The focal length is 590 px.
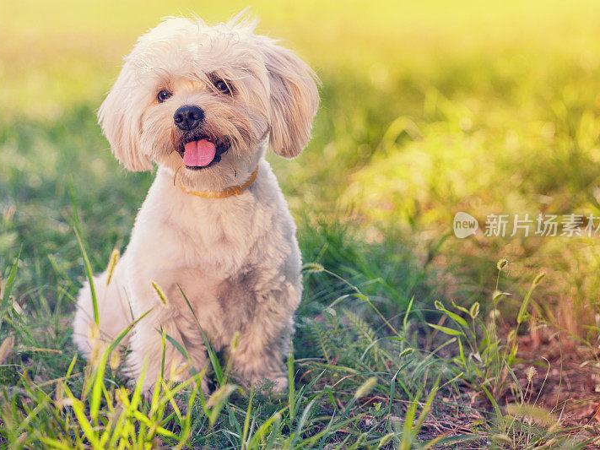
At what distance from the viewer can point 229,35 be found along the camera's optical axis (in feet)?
7.39

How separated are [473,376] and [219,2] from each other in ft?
30.7

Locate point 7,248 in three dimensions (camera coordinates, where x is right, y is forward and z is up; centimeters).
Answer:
(-159, 322, -13)

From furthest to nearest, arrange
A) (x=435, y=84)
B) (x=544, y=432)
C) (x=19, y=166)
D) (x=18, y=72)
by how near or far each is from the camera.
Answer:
(x=18, y=72)
(x=435, y=84)
(x=19, y=166)
(x=544, y=432)

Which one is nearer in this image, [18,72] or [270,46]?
[270,46]

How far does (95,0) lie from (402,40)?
8317 mm

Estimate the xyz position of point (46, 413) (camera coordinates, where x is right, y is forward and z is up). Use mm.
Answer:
(-755, 1775, -561)

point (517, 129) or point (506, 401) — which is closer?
point (506, 401)

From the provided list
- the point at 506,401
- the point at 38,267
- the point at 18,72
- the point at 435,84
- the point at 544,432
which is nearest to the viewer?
the point at 544,432

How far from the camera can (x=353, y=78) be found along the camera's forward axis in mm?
6345

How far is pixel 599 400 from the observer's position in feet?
7.59

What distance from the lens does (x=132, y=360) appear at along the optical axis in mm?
2406

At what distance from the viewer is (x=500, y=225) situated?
3.48 meters

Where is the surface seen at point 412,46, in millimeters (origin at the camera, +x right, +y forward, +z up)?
(1594, 8430, 2541)

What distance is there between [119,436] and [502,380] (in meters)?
1.46

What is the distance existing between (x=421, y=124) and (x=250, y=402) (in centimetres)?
363

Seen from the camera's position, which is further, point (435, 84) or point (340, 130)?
point (435, 84)

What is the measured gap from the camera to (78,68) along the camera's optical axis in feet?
24.6

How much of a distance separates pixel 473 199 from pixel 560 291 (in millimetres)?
1058

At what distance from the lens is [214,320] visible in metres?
2.27

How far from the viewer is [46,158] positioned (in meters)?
4.58

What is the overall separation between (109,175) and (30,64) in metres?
4.22

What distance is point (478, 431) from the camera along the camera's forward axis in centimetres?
214
